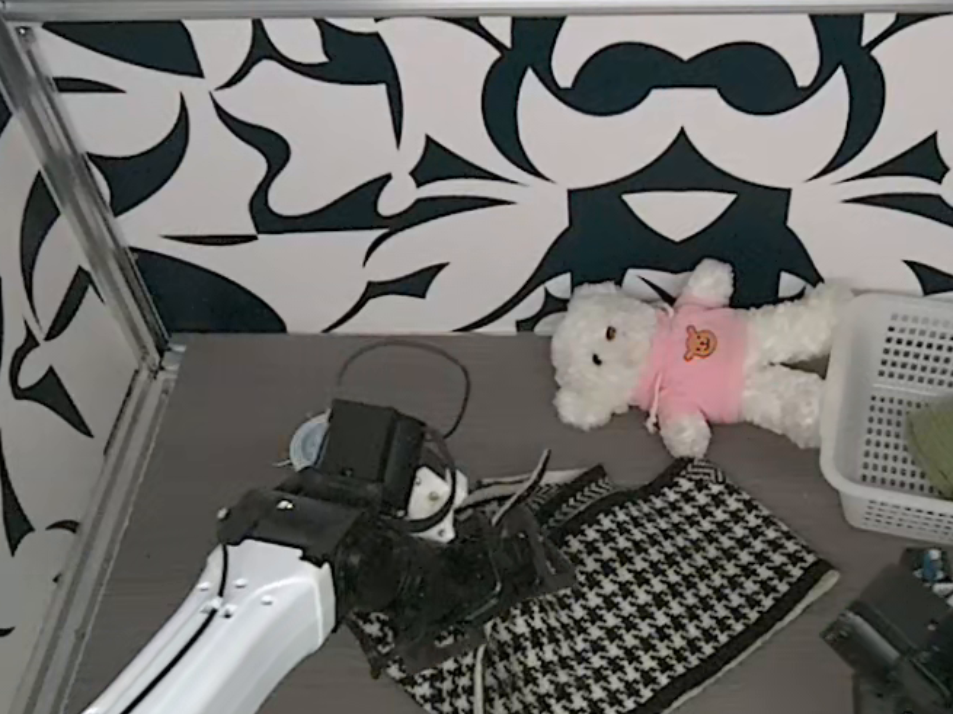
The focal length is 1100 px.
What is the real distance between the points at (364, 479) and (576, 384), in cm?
46.1
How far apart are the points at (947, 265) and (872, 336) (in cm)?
14.8
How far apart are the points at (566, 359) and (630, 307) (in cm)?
8.4
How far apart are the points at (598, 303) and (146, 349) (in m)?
0.523
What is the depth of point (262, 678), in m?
0.548
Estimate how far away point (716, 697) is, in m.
0.959
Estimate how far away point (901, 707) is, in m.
0.716
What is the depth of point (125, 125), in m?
1.054
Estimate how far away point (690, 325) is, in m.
1.112
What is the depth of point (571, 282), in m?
1.203
